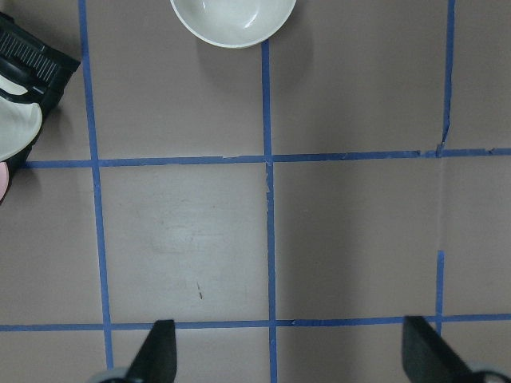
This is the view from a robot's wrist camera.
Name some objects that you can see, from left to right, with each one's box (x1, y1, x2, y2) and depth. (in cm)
- white plate: [0, 75, 42, 161], 46.9 cm
- pink plate: [0, 162, 9, 200], 47.6 cm
- black dish rack: [0, 12, 80, 180], 47.0 cm
- white bowl: [171, 0, 296, 48], 47.6 cm

